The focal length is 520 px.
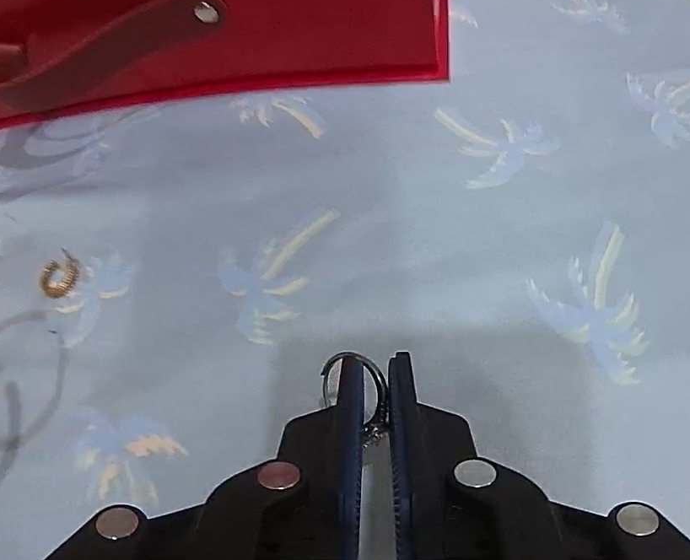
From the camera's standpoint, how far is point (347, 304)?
166 millimetres

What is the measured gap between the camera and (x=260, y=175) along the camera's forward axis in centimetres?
20.3

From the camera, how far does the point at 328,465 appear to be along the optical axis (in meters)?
0.081

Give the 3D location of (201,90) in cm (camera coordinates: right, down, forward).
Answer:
(-7.2, -9.2, 24.0)

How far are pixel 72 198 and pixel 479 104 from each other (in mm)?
187

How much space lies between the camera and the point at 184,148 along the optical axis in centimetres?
22.1

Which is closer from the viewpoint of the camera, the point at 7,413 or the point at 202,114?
the point at 7,413

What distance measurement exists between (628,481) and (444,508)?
3.24 inches

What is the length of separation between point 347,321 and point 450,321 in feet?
0.105

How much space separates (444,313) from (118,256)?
0.128m

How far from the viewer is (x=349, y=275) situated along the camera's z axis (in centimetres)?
17.2

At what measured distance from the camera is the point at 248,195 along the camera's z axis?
0.198m

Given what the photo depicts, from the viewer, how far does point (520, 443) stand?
134 millimetres

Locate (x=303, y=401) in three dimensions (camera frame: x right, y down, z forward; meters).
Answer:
(-0.013, 0.036, 0.152)

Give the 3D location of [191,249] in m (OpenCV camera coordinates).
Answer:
(-0.058, -0.011, 0.190)

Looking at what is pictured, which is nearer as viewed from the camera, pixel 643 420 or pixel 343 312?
pixel 643 420

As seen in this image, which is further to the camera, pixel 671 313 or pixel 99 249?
pixel 99 249

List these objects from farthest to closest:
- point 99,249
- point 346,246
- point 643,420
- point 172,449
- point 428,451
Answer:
1. point 99,249
2. point 346,246
3. point 172,449
4. point 643,420
5. point 428,451

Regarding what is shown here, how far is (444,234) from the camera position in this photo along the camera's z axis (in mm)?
173

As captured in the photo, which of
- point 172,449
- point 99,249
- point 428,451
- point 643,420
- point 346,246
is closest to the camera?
point 428,451

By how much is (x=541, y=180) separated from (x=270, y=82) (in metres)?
0.132

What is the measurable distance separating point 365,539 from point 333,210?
0.366ft

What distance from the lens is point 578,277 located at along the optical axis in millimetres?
156
